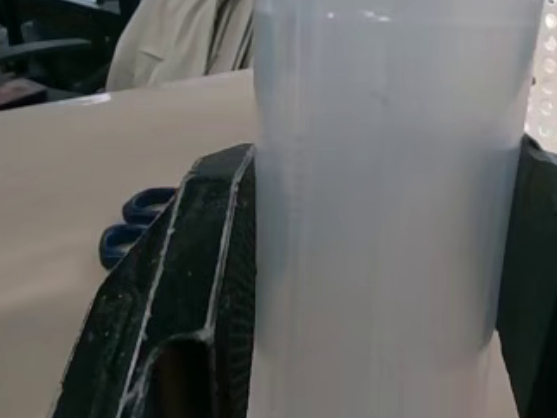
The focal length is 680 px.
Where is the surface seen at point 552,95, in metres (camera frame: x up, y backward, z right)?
(0.072, -0.423, 0.176)

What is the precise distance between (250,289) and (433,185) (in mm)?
25

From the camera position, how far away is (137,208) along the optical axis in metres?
0.38

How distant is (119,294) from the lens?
0.07 metres

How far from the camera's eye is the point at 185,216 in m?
0.07

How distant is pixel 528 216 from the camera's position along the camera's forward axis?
78 mm

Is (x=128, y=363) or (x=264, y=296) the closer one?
(x=128, y=363)

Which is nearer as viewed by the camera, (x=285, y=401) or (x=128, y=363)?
(x=128, y=363)

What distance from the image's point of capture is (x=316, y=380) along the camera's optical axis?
91mm

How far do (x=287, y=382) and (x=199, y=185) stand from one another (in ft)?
0.10

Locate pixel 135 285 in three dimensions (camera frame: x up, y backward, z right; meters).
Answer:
(-0.007, -0.067, -0.014)

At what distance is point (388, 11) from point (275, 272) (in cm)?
3.5

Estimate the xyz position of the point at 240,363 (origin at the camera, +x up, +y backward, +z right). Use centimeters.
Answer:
(-1.6, -7.3, -0.4)

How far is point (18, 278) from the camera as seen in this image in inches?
14.02

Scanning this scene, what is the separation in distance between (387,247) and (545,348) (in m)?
0.02

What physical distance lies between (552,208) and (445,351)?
2.6cm

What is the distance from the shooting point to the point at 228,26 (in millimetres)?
970

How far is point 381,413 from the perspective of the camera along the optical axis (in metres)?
0.09

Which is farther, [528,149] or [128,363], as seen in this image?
[528,149]

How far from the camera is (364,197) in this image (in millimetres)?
79

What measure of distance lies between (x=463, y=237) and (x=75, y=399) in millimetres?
46
